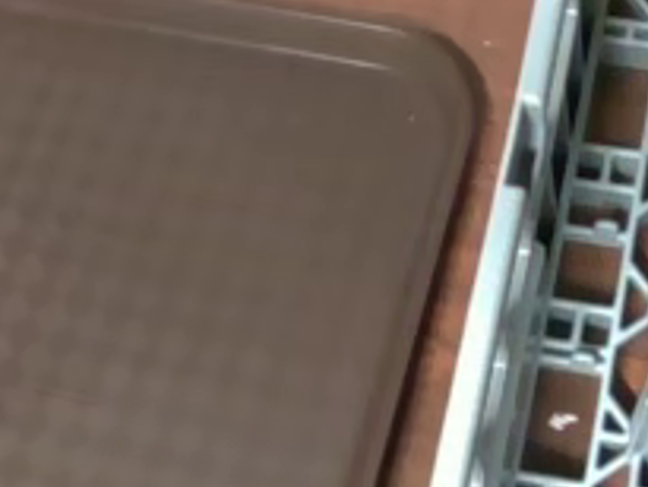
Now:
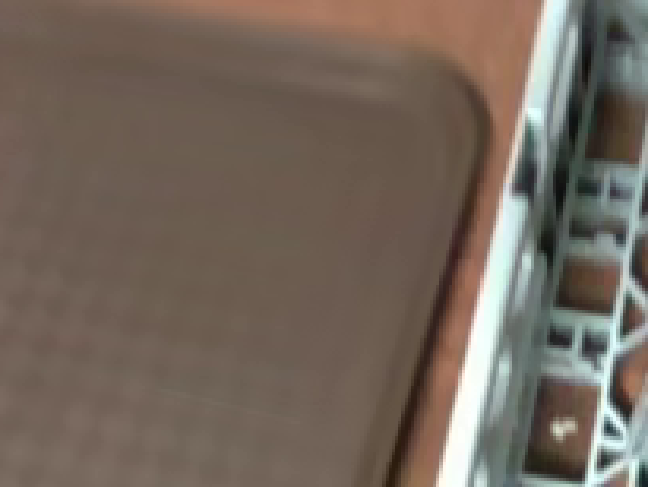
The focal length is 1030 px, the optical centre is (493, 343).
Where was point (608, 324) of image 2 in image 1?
[609, 313]
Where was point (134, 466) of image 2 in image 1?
[120, 461]
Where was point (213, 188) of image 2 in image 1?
[199, 170]
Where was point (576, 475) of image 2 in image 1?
[576, 472]
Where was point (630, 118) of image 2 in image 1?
[632, 95]
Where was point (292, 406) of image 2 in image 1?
[282, 398]
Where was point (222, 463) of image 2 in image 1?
[211, 458]
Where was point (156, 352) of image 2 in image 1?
[141, 342]
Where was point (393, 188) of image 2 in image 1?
[386, 169]
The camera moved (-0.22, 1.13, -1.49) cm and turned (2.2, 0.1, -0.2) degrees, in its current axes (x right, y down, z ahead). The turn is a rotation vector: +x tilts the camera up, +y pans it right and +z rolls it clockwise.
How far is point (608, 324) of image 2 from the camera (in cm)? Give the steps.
Match in image 1: (609, 313)
Lens distortion: small
Corrected for the turn = (609, 313) rotated by (-2.2, -0.1, 0.2) degrees = (607, 353)
Shift in y = 353 - 324 = 29 px
Pixels from centre = 353 - 343 = 10 px
Depth = (focal length · move down - pixels from centre · move ahead) / shift = (1030 · 1.13 - 10 · (-1.49)) / 29 = (1163.9 - (-14.9)) / 29 = 1178.8 / 29 = 40.6 cm
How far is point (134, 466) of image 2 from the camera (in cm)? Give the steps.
Match in image 1: (120, 461)
Lens distortion: small
Corrected for the turn = (120, 461) rotated by (-2.2, -0.1, 0.2) degrees = (116, 500)
Shift in y = 500 - 466 = 34 px
Pixels from centre = 500 - 343 = 157 px
Depth = (focal length · move down - pixels from centre · move ahead) / shift = (1030 · 1.13 - 157 · (-1.49)) / 34 = (1163.9 - (-233.93)) / 34 = 1397.83 / 34 = 41.1 cm
